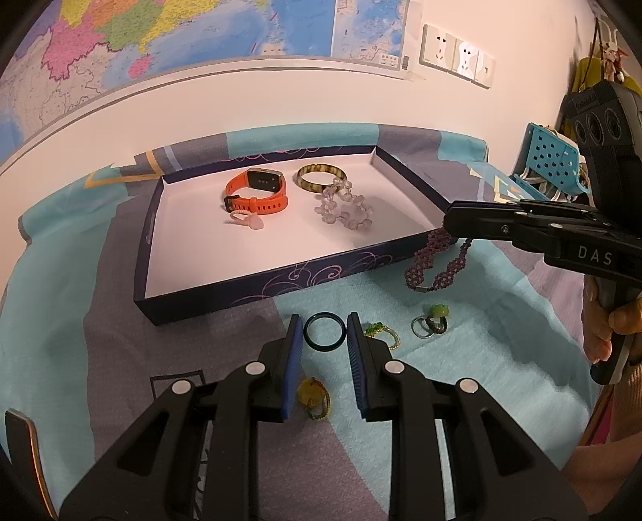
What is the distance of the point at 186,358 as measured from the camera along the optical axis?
0.447ft

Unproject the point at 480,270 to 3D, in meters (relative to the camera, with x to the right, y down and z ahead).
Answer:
(0.161, 0.012, 0.215)

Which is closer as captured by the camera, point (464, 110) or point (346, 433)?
point (346, 433)

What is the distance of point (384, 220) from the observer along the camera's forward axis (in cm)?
25.4

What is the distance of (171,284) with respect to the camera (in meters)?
0.171

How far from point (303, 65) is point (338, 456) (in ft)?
1.427

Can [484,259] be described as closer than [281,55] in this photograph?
Yes

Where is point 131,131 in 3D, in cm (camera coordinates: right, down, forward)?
(-27.5, -18.2, 23.7)

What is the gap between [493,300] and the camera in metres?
0.189

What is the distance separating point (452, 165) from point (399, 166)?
0.183m

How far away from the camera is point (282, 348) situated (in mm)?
92

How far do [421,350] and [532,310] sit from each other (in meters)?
0.148

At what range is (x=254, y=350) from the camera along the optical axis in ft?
0.488

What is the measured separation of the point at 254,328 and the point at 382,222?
167mm

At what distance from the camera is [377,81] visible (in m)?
0.337

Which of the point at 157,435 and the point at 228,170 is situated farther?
the point at 228,170

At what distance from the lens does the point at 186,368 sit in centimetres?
13.1

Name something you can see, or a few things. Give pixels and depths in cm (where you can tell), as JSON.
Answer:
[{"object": "box", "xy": [257, 285], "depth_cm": 16.0}, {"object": "little pink ring", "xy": [247, 219]}, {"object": "necklace", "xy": [435, 263]}, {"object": "clear bead bracelet", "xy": [343, 209]}, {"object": "yellow charm", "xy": [312, 398], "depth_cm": 12.4}, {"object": "orange watch", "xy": [257, 192]}]
